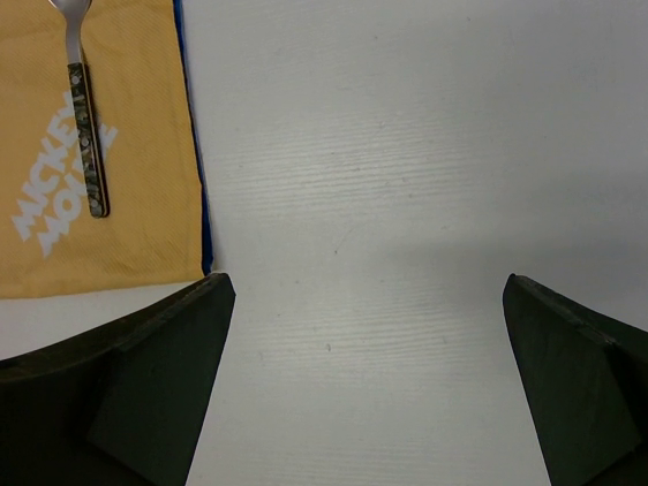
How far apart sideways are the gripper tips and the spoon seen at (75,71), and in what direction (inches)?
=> left 8.5 inches
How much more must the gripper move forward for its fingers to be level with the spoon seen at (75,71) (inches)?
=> about 8.5 inches
